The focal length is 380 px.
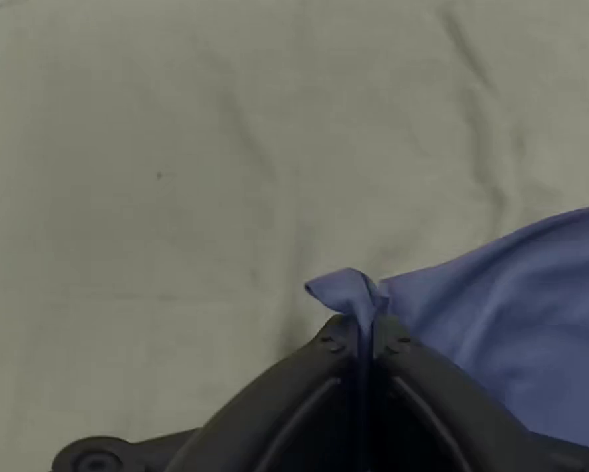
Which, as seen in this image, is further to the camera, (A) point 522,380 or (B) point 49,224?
(B) point 49,224

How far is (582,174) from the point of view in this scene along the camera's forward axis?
0.171 metres

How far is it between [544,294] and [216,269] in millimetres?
151

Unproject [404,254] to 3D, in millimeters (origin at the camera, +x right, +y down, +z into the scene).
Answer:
(49, 9, 167)

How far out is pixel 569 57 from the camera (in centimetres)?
22.3

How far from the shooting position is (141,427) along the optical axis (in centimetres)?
14.6

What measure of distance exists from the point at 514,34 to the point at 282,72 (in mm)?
200

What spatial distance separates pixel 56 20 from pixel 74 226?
0.363 metres

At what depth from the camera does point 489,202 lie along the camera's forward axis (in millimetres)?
172

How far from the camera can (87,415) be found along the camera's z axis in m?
0.150

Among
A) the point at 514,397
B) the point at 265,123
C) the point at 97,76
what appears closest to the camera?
the point at 514,397

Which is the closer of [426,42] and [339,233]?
[339,233]

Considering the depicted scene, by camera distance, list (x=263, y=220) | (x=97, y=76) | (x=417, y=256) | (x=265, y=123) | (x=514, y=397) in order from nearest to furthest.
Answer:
(x=514, y=397), (x=417, y=256), (x=263, y=220), (x=265, y=123), (x=97, y=76)

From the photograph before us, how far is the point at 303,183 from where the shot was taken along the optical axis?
19.6 centimetres

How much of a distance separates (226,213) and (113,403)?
0.354 feet

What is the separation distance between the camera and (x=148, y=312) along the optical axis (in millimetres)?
172

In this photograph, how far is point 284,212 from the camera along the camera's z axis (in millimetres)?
188

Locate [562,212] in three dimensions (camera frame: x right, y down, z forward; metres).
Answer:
(0.137, -0.007, 0.162)

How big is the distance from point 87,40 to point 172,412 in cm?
36.0

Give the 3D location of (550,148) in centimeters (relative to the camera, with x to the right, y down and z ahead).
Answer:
(15.1, -4.7, 18.3)

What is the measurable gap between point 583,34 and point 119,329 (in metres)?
0.419

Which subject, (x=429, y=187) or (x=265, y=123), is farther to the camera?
(x=265, y=123)

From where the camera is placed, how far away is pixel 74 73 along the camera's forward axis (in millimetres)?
292
